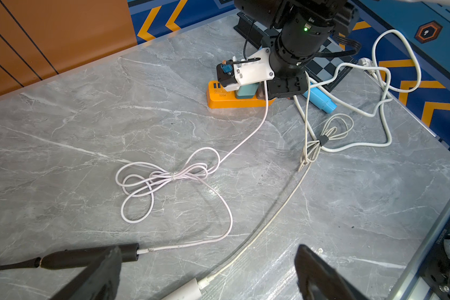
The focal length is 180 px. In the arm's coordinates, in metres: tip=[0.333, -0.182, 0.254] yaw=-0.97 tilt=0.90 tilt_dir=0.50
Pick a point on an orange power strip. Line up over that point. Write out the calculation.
Orange power strip: at (221, 98)
Where the gripper would land: (192, 244)
Error right in the image: about 0.053 m
Error up in the image: about 0.272 m
Image right, in the arm's axes = (cos(yaw), sin(yaw)) = (cos(-0.97), sin(-0.97)) = (0.565, -0.825)
Image up, in the arm's axes = (-sin(yaw), cos(yaw)) = (0.825, 0.565)
Move = error right * image right + error up * image up = 0.053 * (0.565, -0.825) + 0.272 * (0.825, 0.565) = (0.254, 0.110) m
Target = tip + move = (0.333, -0.182) + (0.254, 0.110) = (0.587, -0.072) m
Distance to move = sqrt(0.254^2 + 0.110^2) = 0.277 m
Lined up before the move (within 0.02 m)? 0.277 >= 0.02, so no
